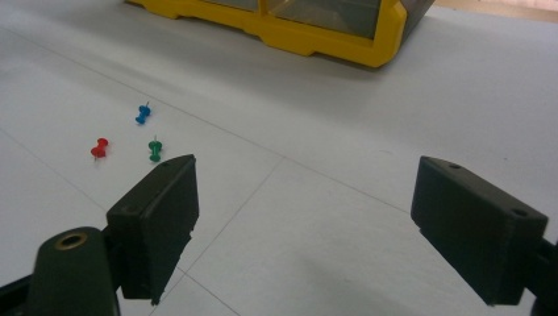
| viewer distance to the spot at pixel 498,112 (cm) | 21.2 |
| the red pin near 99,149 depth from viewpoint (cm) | 19.9 |
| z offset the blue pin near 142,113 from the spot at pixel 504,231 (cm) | 15.9 |
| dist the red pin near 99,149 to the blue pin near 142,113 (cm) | 4.3 |
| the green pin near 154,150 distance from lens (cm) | 19.7 |
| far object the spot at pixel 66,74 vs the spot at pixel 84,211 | spot at pixel 66,74 |
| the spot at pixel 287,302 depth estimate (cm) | 13.4 |
